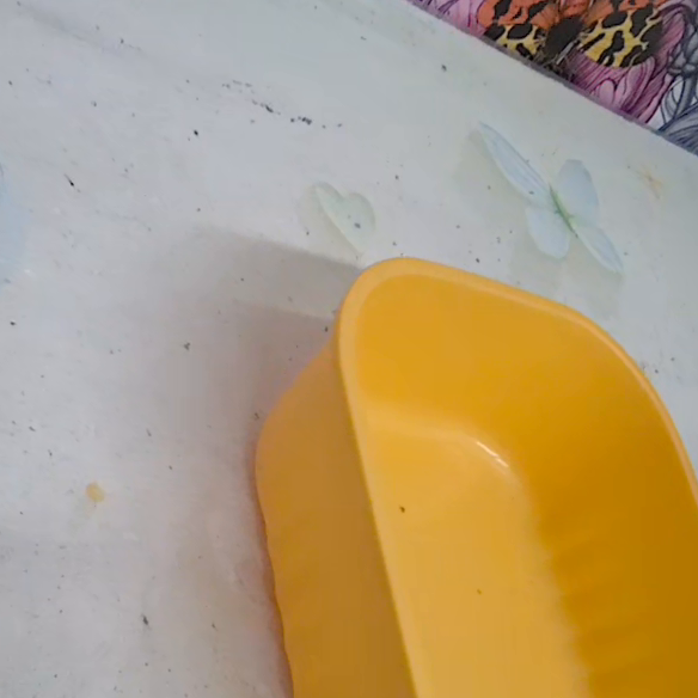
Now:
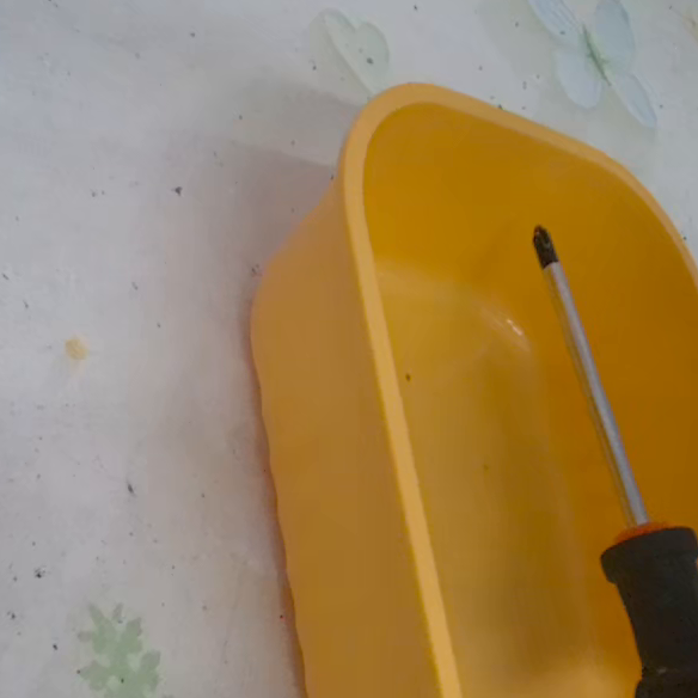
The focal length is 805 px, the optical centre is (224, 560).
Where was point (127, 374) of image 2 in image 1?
[142, 514]
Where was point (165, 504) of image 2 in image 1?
[178, 635]
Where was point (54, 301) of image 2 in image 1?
[76, 450]
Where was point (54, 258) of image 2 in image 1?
[76, 411]
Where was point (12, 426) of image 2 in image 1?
[37, 565]
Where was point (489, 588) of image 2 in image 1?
out of view
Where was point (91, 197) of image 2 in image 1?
[110, 356]
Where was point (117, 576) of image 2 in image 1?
out of view
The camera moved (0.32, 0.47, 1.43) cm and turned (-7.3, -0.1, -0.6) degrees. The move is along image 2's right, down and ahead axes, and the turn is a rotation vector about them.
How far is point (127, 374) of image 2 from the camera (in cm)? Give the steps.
In image 1: (142, 514)
Lens distortion: small, but non-square pixels can throw off triangulation
Depth ≈ 22.5 cm
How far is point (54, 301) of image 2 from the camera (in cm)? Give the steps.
In image 1: (76, 450)
Lens distortion: small, but non-square pixels can throw off triangulation
Depth ≈ 21.9 cm
